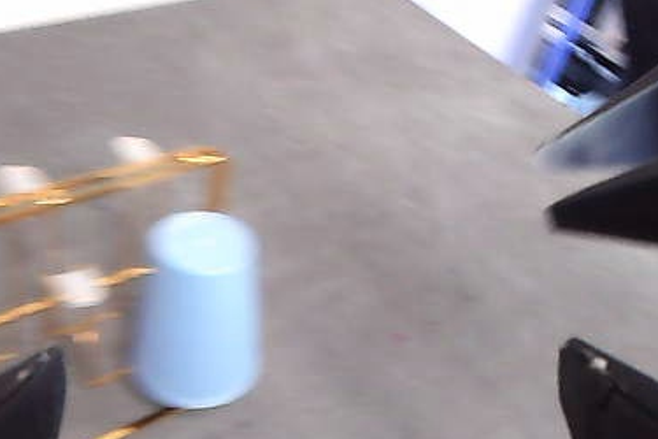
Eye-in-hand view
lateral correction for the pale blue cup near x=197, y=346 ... left
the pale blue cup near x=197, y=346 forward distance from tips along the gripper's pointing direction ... 320 millimetres
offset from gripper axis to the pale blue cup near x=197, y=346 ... 72 millimetres to the left / 183 millimetres down
